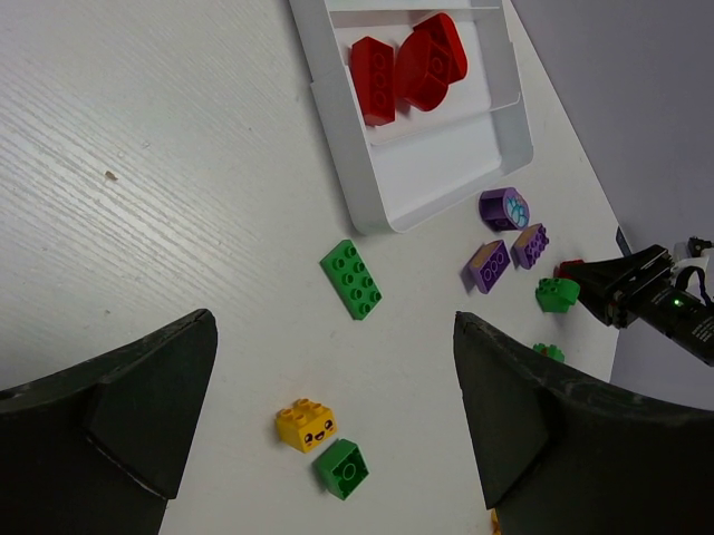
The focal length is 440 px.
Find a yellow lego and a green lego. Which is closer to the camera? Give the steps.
Yellow lego: at (306, 424), depth: about 31.3 cm
Green lego: at (346, 270), depth: about 36.4 cm
Comparison: 31.3 < 36.4
Closer to the camera: yellow lego
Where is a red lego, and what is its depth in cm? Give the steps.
Position in the image: (370, 56)
Opposite edges: (372, 38), (374, 125)
Size in the image = sqrt((374 - 372)^2 + (125 - 38)^2) = 87 px
Actual size: about 7.0 cm
Distance = focal length * actual size / size in the image = 440 * 7.0 / 87 = 35.4 cm
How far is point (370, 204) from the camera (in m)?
0.352
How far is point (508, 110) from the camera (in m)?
0.510
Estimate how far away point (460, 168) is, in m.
0.479
